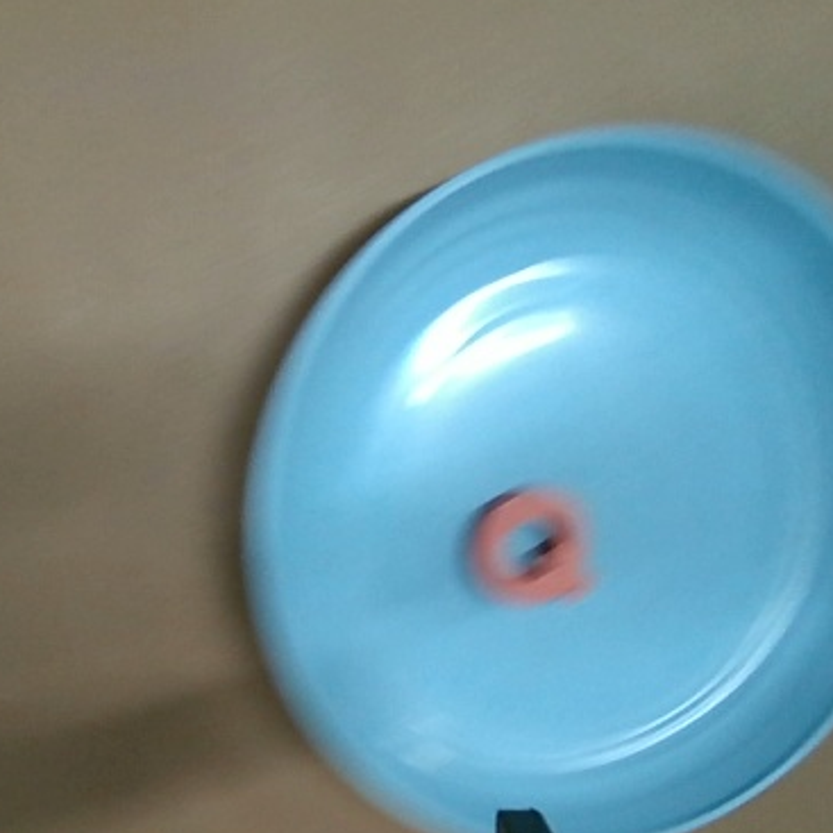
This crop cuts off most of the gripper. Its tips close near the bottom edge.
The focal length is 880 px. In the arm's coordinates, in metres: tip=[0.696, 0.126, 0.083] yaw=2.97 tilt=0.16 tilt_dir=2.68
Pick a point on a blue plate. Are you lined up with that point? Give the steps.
Blue plate: at (747, 255)
Where the gripper would land: (210, 671)
Gap right in the image ≈ 0.152 m
Gap up in the image ≈ 0.114 m
Image right, in the arm's axes = (cos(yaw), sin(yaw)) = (cos(2.97), sin(2.97)) = (-0.985, 0.171)
Image up, in the arm's axes = (-sin(yaw), cos(yaw)) = (-0.171, -0.985)
Move = gap right × image right + gap up × image up = 0.152 × (-0.985, 0.171) + 0.114 × (-0.171, -0.985) = (-0.169, -0.086) m
Goal = tip + move = (0.696, 0.126) + (-0.169, -0.086) = (0.527, 0.040) m
Distance to move = √((-0.169)² + (-0.086)²) = 0.190 m
Lined up (within 0.02 m)? 0.190 ≥ 0.02, so no
